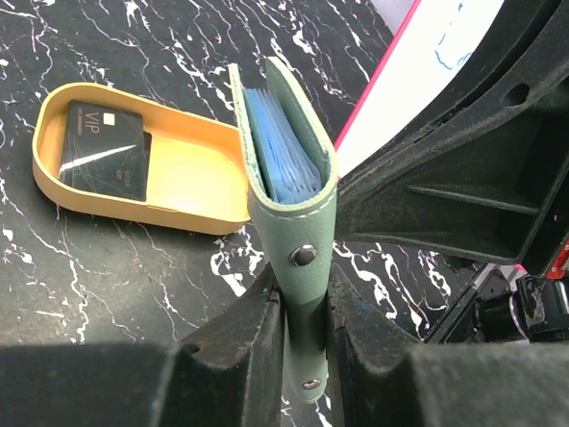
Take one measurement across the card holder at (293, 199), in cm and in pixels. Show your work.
Physical span ≈ 1.8 cm
Edge pixels: (259, 234), (333, 223)
Span in the image = sqrt((333 - 259)^2 + (234 - 223)^2) = 75 px
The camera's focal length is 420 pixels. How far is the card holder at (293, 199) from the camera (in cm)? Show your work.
Distance = focal length * physical span / span in the image = 420 * 1.8 / 75 = 10.1 cm
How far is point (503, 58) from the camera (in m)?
0.14
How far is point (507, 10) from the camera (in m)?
0.15
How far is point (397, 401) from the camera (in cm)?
4.1
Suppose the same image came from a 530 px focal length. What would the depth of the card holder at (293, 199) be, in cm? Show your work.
Distance = focal length * physical span / span in the image = 530 * 1.8 / 75 = 12.7 cm
